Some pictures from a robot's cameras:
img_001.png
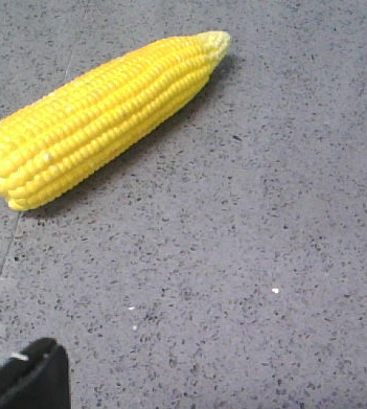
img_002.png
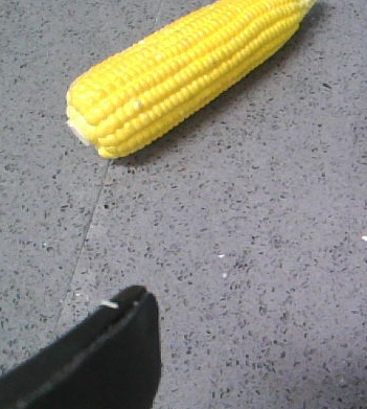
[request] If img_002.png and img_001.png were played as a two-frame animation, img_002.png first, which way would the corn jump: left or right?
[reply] left
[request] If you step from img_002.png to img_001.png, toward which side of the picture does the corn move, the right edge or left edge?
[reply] left edge
